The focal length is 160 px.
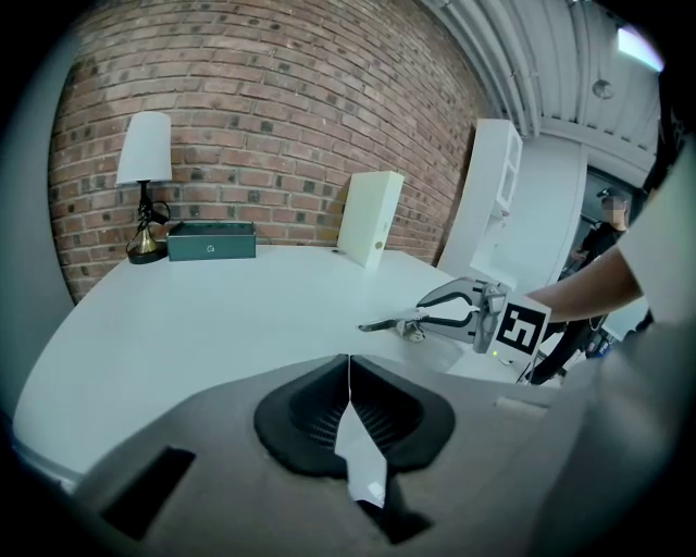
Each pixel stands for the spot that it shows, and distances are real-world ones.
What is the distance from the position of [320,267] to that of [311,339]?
0.938ft

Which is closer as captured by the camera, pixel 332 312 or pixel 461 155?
pixel 332 312

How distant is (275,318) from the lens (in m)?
0.259

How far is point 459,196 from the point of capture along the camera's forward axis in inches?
45.52

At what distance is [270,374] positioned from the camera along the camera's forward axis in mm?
76

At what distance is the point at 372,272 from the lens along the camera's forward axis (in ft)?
1.795

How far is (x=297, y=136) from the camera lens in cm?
44.7

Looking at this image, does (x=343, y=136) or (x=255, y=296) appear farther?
(x=343, y=136)

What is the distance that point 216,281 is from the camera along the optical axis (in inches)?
11.85

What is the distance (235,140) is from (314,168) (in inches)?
11.25

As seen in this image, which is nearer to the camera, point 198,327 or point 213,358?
point 213,358

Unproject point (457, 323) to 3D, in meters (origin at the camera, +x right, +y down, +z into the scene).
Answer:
(0.175, 0.076, 0.232)

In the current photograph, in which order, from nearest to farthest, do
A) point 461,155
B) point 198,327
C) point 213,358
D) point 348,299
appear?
point 213,358 < point 198,327 < point 348,299 < point 461,155

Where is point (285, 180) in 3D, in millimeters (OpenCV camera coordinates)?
(-221, -339, 504)

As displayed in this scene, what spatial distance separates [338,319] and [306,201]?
1.582ft

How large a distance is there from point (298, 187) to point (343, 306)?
0.468 metres

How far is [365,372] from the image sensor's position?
88 mm

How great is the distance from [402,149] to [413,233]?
0.513 metres

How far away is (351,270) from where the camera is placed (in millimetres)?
523

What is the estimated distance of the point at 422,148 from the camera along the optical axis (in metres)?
0.739

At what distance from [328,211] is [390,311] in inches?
19.16

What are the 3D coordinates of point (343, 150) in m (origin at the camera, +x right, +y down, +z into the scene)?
(-0.022, -0.497, 0.552)

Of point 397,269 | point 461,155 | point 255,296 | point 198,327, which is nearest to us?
point 198,327
